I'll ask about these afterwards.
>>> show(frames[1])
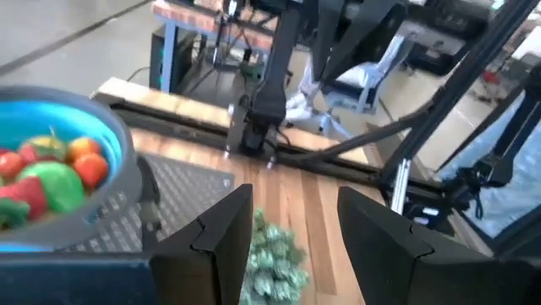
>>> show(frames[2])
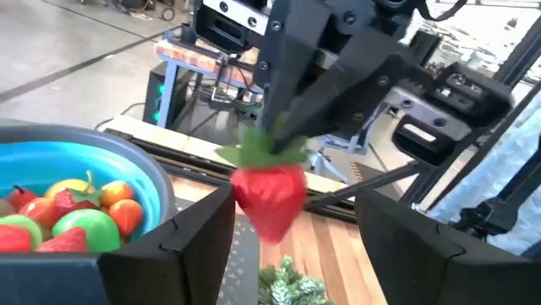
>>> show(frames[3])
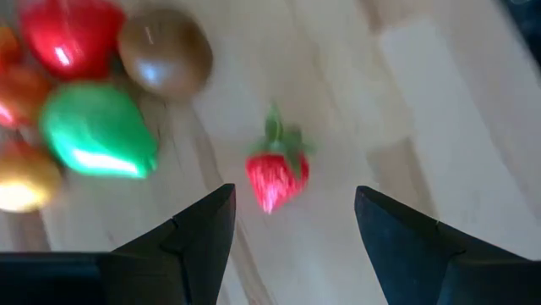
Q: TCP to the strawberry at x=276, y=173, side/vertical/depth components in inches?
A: left 0 inches, up 0 inches, forward 1 inch
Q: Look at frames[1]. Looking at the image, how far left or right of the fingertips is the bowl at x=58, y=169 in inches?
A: left 8 inches
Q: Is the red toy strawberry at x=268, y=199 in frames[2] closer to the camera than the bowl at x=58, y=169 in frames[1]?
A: yes
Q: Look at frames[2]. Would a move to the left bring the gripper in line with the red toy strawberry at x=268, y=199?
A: yes
